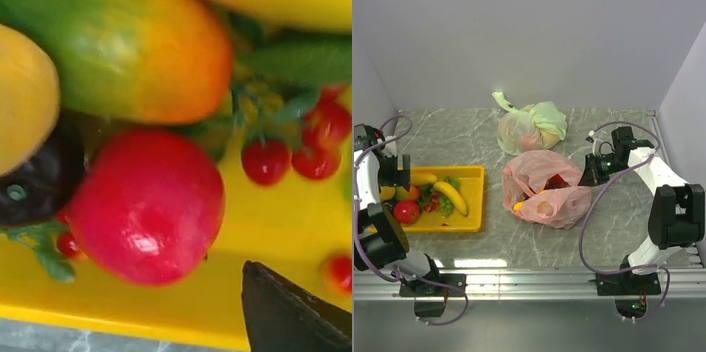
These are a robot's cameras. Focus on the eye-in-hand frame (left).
1. Please tell me the depth of the red fruit at (146, 206) as seen from the camera. Answer in millimeters. Roughly is fine.
~206 mm
2. Am I right that the red fruit at (146, 206) is wider than 90 mm? True or false?
false
